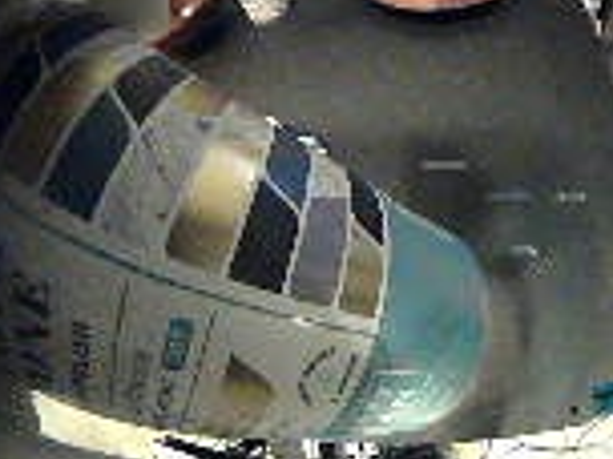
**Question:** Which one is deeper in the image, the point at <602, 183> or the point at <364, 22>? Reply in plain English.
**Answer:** The point at <364, 22> sits farther back.

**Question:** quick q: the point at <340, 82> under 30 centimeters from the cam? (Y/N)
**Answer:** N

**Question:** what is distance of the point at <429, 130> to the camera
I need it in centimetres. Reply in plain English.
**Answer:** The camera is 34.2 centimeters from the point at <429, 130>.

